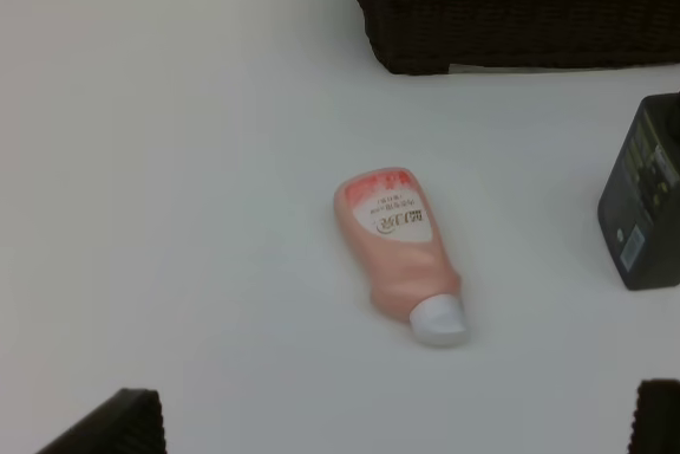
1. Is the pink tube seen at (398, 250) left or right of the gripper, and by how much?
Right 1.0 cm.
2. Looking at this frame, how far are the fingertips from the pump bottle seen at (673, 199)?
~27.4 cm.
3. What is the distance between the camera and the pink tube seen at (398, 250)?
~40.0 cm.
